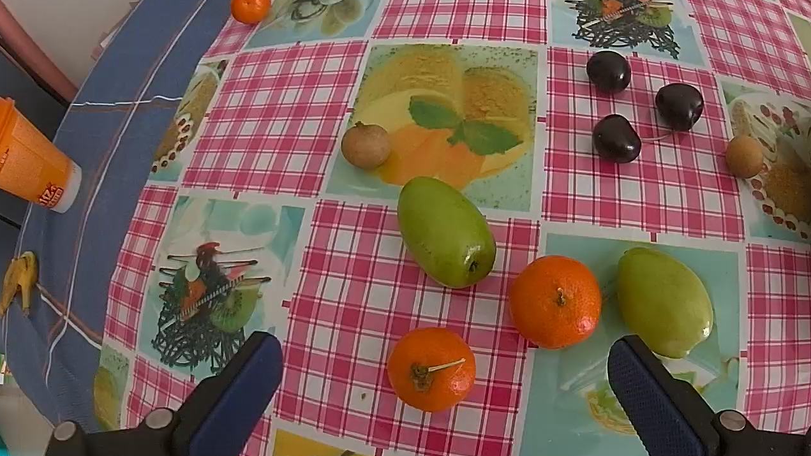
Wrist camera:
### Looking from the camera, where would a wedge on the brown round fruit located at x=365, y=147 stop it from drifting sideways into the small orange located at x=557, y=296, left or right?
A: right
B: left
A

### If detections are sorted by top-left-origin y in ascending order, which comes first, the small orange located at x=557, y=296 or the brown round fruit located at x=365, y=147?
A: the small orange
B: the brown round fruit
B

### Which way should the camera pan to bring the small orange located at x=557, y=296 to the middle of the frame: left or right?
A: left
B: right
B

